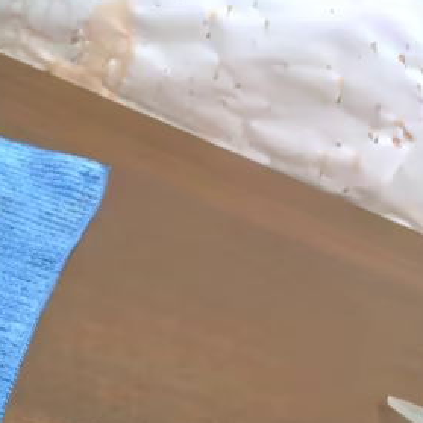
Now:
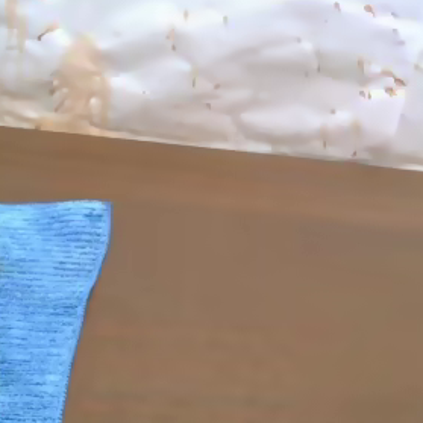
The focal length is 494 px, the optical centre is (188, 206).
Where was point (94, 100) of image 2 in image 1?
[114, 62]
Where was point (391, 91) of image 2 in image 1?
[398, 142]
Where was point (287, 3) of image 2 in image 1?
[329, 28]
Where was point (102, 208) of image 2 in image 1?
[100, 171]
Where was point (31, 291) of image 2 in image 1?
[12, 234]
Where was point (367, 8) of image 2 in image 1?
[401, 57]
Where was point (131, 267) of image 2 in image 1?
[114, 238]
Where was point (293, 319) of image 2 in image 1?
[259, 331]
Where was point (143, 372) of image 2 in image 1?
[107, 344]
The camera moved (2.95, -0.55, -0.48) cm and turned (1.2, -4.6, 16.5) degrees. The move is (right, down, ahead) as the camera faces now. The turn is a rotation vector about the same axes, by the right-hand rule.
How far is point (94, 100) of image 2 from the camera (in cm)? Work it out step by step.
Match in image 1: (114, 62)
Lens distortion: small
Corrected for the turn = (114, 62) rotated by (-1.2, 4.6, -16.5) degrees = (118, 95)
Parallax in x = 118 - 94 = 24 px
Pixels from centre = 118 - 188 = -70 px
Depth = (focal length · move right - pixels from centre · move ahead) / parallax = (494 · 2.95 - (-70) · (-0.48)) / 24 = (1457.3 - 33.6) / 24 = 1423.7 / 24 = 59.3 cm
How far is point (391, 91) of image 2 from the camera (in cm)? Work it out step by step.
Match in image 1: (398, 142)
Lens distortion: small
Corrected for the turn = (398, 142) rotated by (-1.2, 4.6, -16.5) degrees = (418, 86)
Parallax in x = 418 - 391 = 27 px
Pixels from centre = 418 - 188 = 230 px
Depth = (focal length · move right - pixels from centre · move ahead) / parallax = (494 · 2.95 - 230 · (-0.48)) / 27 = (1457.3 - (-110.4)) / 27 = 1567.7 / 27 = 58.1 cm
